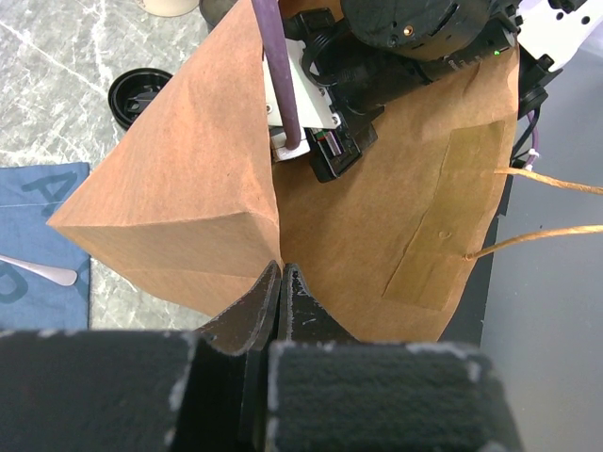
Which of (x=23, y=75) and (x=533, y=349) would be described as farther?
(x=23, y=75)

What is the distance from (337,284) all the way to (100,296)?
0.839 ft

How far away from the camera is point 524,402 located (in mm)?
400

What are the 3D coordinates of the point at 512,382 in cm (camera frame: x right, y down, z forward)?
(23.6, 17.2, 40.6)

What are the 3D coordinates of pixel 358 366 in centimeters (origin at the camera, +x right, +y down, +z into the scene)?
(0.5, 1.2, 3.2)

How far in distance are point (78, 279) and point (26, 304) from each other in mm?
52

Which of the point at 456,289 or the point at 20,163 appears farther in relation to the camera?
the point at 20,163

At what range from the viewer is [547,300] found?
447 mm

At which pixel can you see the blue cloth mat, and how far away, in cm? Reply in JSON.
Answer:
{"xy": [38, 188], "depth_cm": 41.4}

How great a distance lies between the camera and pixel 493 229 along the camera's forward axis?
0.47 metres

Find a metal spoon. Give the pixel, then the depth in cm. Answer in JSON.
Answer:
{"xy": [42, 273], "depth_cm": 38.3}

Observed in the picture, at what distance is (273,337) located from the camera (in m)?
0.08

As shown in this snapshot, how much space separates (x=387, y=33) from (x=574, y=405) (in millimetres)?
459

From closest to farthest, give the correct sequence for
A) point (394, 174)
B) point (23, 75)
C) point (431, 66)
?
point (431, 66) → point (394, 174) → point (23, 75)

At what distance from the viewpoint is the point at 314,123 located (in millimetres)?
212

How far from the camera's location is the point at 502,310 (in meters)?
0.43

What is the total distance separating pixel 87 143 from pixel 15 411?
0.49 m

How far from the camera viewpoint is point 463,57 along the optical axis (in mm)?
216

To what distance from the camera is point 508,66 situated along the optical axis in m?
0.25
